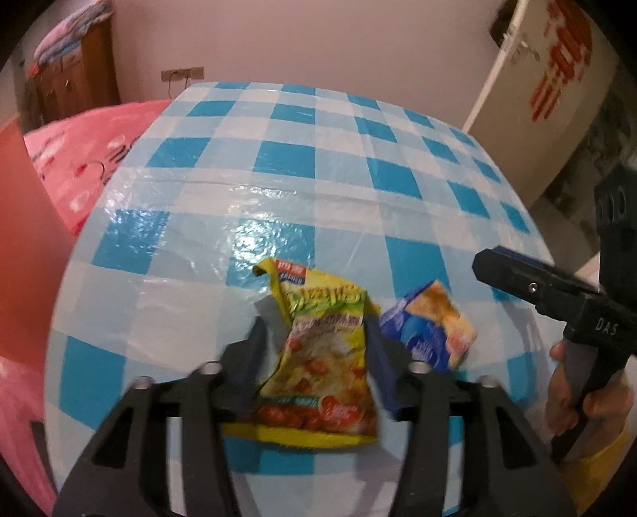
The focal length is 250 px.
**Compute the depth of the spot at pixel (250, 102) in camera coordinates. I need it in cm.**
28.2 centimetres

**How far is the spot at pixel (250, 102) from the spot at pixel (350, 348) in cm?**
33.3 centimetres

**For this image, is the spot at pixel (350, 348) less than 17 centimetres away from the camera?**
Yep

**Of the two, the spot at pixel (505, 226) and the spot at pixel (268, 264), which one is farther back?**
The spot at pixel (505, 226)

